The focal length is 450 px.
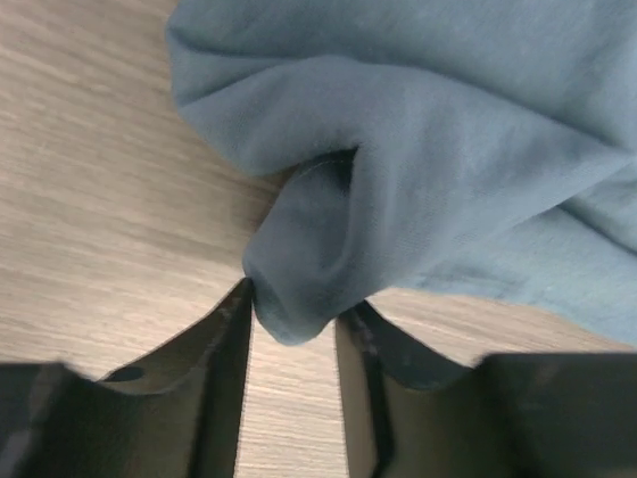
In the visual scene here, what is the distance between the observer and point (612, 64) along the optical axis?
6.07 inches

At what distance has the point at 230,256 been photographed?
0.16 meters

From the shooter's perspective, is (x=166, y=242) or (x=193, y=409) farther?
(x=166, y=242)

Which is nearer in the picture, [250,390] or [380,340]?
[380,340]

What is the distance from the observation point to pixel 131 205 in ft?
0.46

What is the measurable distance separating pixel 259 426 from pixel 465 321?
105 mm

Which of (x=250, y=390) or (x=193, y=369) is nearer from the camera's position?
(x=193, y=369)

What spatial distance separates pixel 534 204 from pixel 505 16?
0.199ft

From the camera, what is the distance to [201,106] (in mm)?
126

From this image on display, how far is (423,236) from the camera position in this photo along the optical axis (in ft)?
0.44

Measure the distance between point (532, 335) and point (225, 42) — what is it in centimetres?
19.1

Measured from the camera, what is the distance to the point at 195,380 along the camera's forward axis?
7.0cm

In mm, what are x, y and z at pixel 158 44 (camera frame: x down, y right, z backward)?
(-54, -44, -121)

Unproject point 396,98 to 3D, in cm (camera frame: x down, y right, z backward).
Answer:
(-3.9, 2.2, -12.5)

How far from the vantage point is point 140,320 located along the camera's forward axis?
162 mm

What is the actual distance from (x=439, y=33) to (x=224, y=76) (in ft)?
0.22

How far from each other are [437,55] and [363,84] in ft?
0.11

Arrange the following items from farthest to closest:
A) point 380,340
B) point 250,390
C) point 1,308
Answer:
point 250,390
point 1,308
point 380,340

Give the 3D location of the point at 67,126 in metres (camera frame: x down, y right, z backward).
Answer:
(-0.032, -0.072, -0.125)

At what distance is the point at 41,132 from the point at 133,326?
7.4cm

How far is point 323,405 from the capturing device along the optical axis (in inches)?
8.20

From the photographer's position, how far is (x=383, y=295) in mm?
185

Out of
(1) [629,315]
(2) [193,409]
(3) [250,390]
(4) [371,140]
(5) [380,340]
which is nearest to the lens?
(2) [193,409]
